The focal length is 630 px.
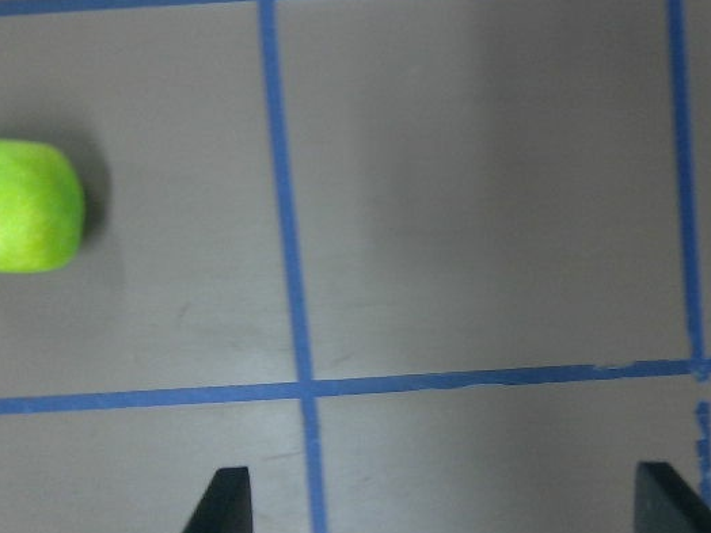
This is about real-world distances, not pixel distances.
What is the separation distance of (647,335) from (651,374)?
0.95 inches

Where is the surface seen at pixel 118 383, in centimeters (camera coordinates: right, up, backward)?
(-14.0, -6.9, -38.2)

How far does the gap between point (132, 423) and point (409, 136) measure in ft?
0.774

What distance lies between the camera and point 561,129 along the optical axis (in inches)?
14.07

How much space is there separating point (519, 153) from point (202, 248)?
192 mm

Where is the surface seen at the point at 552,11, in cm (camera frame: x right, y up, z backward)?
(11.3, 14.6, -35.2)

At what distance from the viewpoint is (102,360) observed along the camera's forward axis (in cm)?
38.1

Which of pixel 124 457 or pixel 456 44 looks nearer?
pixel 456 44

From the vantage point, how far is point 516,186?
1.186 feet

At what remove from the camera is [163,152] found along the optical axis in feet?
1.209

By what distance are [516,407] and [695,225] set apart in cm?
15.1

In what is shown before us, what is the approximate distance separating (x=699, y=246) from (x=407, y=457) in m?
0.214

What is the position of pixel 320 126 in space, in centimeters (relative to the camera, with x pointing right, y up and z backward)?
(-2.0, 8.1, -36.3)

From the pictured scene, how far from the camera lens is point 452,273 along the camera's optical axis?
0.368 m

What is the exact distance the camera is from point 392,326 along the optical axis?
0.372 meters

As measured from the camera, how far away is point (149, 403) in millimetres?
382

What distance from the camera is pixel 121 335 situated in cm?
37.9

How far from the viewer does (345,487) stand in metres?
0.383

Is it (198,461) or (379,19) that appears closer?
(379,19)

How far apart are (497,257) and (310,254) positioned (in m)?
0.110

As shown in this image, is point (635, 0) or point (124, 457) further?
point (124, 457)
